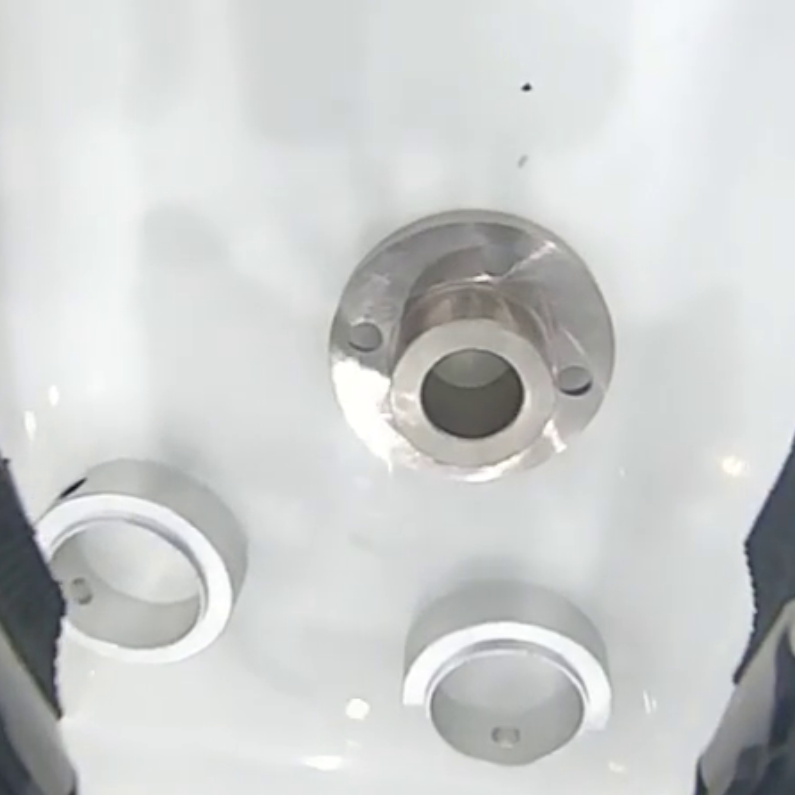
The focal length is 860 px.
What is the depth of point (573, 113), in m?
0.156
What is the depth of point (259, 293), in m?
0.177
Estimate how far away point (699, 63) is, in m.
0.150
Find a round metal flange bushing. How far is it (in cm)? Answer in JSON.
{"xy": [469, 327], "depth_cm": 14.8}
